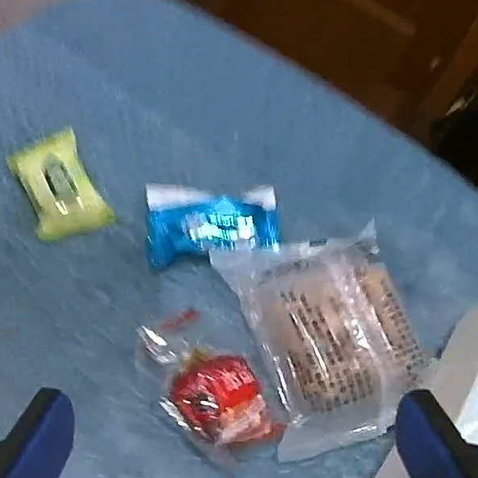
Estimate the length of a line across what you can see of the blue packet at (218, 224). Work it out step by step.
Actual span ≈ 7.8 cm
Endpoints: (146, 226), (278, 223)
Span in the image = sqrt((278 - 146)^2 + (226 - 223)^2) = 132 px
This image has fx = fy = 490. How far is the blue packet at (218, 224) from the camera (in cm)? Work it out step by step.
Depth = focal length * actual span / span in the image = 490 * 7.8 / 132 = 29.0 cm
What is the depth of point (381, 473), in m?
0.242
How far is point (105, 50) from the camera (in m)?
0.362
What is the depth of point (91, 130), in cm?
32.3
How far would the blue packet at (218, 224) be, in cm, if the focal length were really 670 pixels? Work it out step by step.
Depth = focal length * actual span / span in the image = 670 * 7.8 / 132 = 39.6 cm
